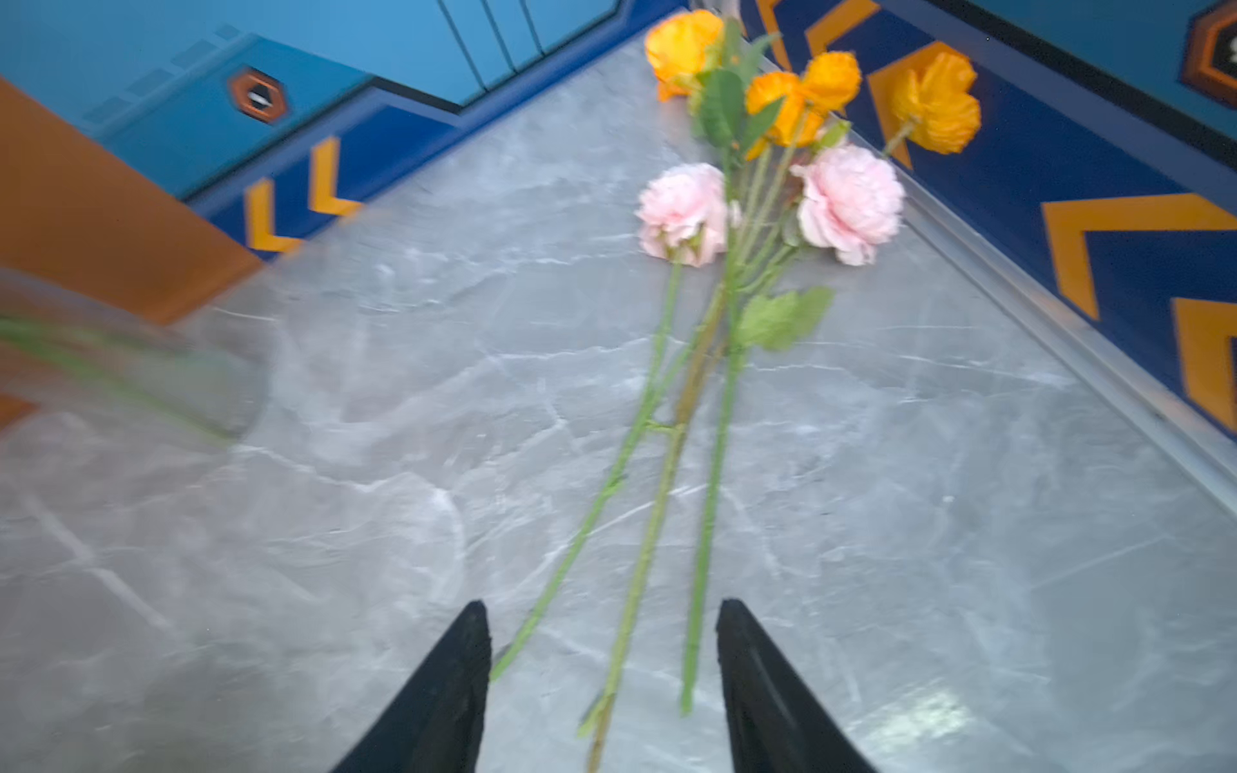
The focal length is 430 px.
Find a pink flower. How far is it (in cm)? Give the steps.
Pixel: (852, 189)
Edge pixels: (798, 213), (903, 197)
Size in pixels = √((903 - 798)² + (213 - 197)²) = 106 px
Physical size ≈ 6.1 cm
Depth = focal length × physical size / size in pixels = 430 × 6.1 / 106 = 24.7 cm
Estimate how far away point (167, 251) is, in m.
0.471
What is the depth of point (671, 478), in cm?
27.2
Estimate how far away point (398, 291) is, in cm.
40.7
